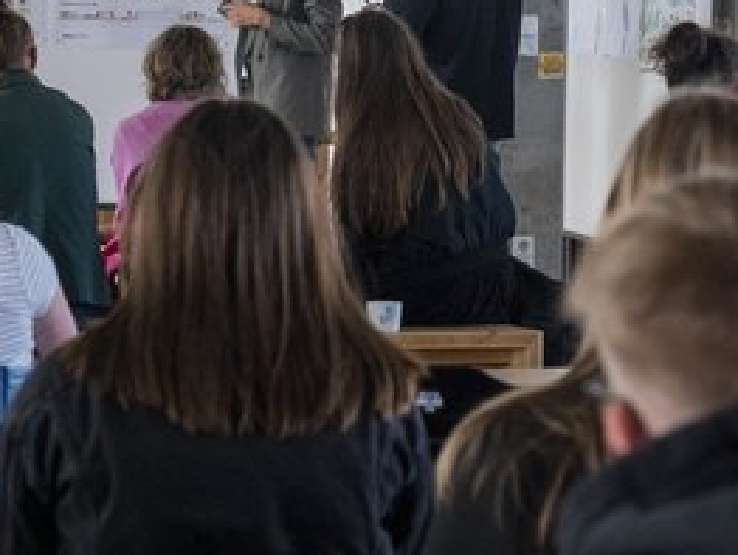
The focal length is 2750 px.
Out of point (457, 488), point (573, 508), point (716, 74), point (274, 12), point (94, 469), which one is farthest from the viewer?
point (274, 12)

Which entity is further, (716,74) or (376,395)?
(716,74)

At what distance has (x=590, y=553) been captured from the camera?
1.74 m

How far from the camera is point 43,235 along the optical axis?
6.88m

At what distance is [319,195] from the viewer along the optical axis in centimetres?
321

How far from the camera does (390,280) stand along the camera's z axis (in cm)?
569

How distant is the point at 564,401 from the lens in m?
2.32

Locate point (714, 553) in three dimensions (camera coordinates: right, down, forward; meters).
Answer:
(0.21, 0.17, 1.67)

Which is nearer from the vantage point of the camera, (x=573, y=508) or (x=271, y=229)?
(x=573, y=508)

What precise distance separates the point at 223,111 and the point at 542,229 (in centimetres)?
675

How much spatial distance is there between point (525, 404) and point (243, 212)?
0.84 metres

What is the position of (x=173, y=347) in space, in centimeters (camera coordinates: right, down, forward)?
(-22, 8, 305)

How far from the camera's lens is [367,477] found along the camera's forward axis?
3.09 meters

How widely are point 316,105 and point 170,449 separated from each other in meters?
5.17

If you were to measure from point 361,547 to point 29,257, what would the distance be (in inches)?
55.2

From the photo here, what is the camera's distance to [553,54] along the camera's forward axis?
9737 mm

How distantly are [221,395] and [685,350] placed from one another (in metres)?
1.33

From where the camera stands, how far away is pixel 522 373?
181 inches

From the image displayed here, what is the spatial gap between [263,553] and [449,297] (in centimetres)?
275

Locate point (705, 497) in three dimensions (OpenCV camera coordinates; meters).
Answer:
(0.20, 0.13, 1.68)

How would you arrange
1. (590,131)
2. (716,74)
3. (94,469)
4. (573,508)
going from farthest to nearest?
(590,131) → (716,74) → (94,469) → (573,508)

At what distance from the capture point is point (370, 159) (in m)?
5.65
